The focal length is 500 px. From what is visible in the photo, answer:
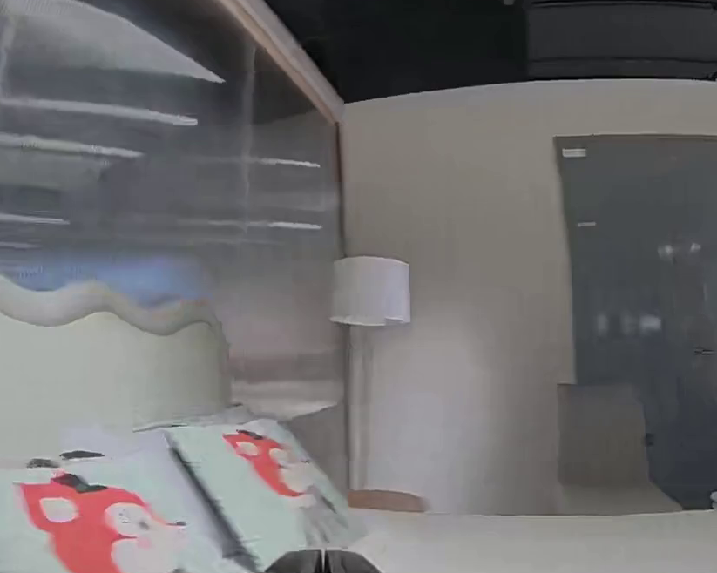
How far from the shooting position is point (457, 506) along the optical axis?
107.69 inches

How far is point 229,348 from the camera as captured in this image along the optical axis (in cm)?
176.2

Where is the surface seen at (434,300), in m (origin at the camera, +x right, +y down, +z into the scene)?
(0.461, 0.083, 2.991)

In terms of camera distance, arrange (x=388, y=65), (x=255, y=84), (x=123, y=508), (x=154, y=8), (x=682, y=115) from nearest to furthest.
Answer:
(x=123, y=508)
(x=154, y=8)
(x=255, y=84)
(x=682, y=115)
(x=388, y=65)

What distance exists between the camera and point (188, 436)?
0.967m

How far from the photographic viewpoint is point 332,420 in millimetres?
2631

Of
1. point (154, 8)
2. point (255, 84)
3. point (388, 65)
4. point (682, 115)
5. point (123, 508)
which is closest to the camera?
point (123, 508)

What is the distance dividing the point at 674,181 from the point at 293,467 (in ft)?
9.390

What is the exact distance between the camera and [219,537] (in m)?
0.919

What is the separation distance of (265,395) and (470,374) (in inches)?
54.41

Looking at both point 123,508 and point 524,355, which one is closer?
point 123,508

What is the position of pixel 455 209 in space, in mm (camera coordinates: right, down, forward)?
(602, -488, 3051)

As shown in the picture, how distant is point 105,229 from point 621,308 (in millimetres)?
2671

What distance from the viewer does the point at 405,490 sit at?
282.8 centimetres

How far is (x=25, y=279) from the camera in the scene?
0.920 m

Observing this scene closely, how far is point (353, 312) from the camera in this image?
230.0 cm

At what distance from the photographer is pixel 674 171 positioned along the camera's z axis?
2674 mm

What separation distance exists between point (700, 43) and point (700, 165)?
0.777 metres

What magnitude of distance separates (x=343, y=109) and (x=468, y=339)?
1.799 metres

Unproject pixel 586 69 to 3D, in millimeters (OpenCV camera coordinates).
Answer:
(1470, -1437, 2836)

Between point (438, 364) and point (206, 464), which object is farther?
point (438, 364)

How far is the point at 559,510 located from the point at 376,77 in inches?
117.22

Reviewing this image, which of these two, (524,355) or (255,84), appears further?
(524,355)
